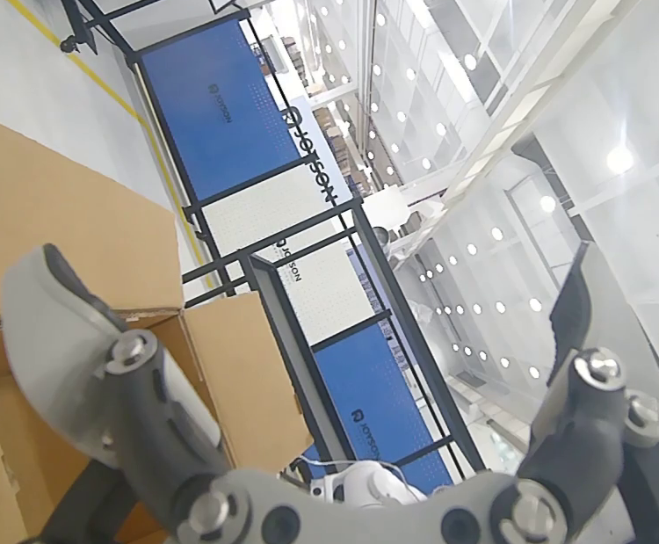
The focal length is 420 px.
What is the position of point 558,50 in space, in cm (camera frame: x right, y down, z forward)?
(253.8, -245.6, 419.4)

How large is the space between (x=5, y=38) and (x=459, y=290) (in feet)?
22.63

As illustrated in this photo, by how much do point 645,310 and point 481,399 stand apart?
2949 mm

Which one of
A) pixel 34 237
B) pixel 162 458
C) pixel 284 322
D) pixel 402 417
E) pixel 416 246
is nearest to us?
pixel 162 458

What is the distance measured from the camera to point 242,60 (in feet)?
11.08

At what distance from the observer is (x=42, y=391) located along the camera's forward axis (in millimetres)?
85

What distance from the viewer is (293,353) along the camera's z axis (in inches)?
50.06

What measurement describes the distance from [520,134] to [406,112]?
179.3 centimetres

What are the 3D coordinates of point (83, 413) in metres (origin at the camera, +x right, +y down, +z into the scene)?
(-0.047, 0.027, 0.087)

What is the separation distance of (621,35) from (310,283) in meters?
4.33

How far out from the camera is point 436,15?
5.16 meters

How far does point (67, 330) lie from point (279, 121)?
3.45 m

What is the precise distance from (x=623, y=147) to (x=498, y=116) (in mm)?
1544

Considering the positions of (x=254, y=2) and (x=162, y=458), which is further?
(x=254, y=2)

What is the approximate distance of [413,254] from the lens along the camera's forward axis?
7584 millimetres

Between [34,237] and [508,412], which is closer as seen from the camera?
[34,237]

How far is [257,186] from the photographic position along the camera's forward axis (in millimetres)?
3290

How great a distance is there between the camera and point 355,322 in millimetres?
3269

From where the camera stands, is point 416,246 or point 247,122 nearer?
point 247,122

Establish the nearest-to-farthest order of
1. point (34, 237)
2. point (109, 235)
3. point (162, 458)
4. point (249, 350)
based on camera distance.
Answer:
point (162, 458)
point (34, 237)
point (109, 235)
point (249, 350)

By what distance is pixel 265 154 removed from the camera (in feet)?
10.80

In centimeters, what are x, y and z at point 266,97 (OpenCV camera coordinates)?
(-51.1, -139.7, 332.8)

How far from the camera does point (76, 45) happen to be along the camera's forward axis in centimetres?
237.5
